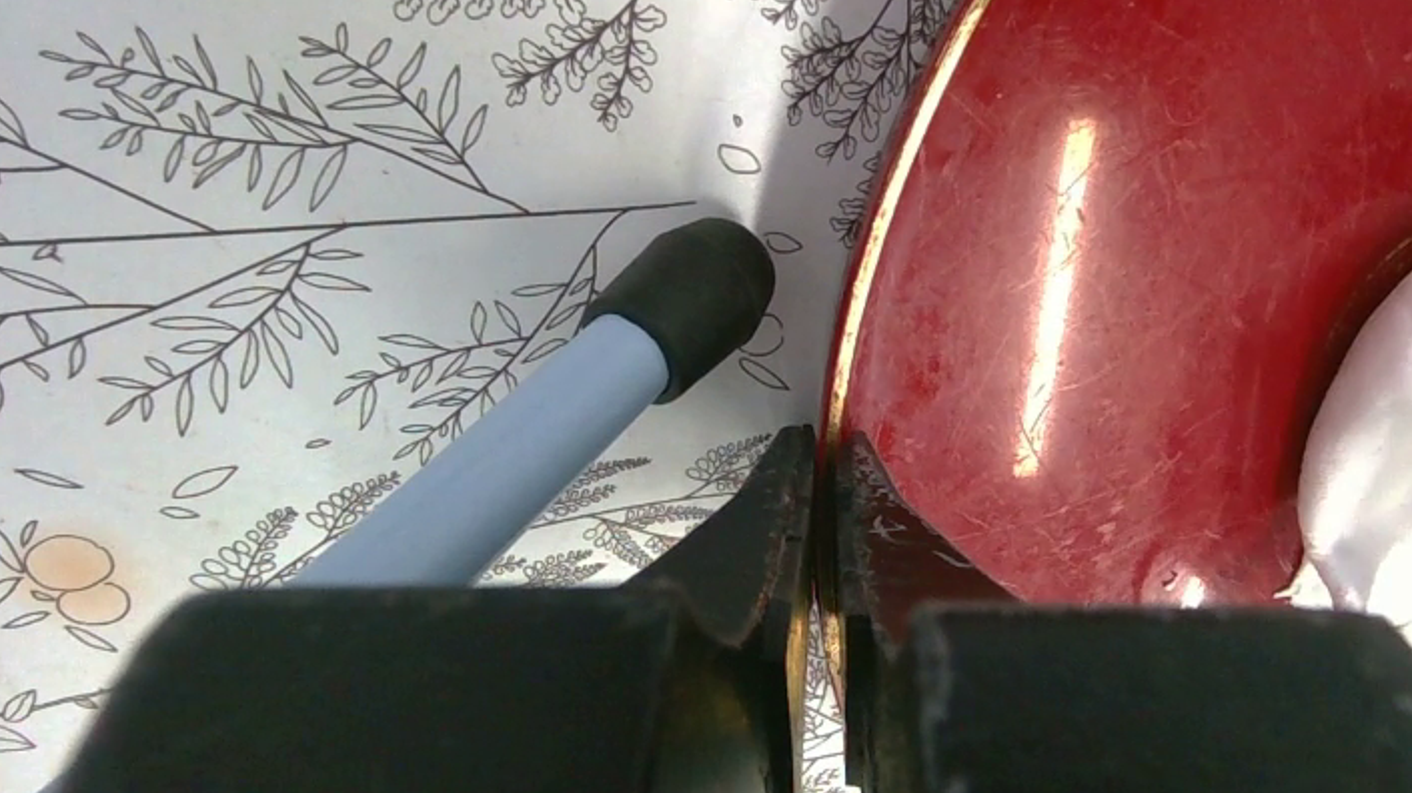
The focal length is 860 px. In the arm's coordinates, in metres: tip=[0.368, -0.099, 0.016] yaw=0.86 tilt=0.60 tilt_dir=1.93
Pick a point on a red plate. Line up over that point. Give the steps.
Red plate: pixel (1310, 59)
Spot straight below the gripper: (820, 444)
Offset right in the picture ≈ 0.086 m
Offset up in the picture ≈ 0.065 m
Picture right, in the arm's axes = (cos(yaw), sin(yaw)) = (cos(0.86), sin(0.86)) = (0.652, 0.758)
Picture up, in the arm's axes = (-sin(yaw), cos(yaw)) = (-0.758, 0.652)
Move = offset right × picture right + offset up × picture up = 0.086 × (0.652, 0.758) + 0.065 × (-0.758, 0.652) = (0.007, 0.108) m
New position = tip + move = (0.368, -0.099) + (0.007, 0.108) = (0.375, 0.009) m
Length of the move = √(0.007² + 0.108²) = 0.108 m
Lined up to begin with (within 0.02 m)? 0.108 ≥ 0.02, so no
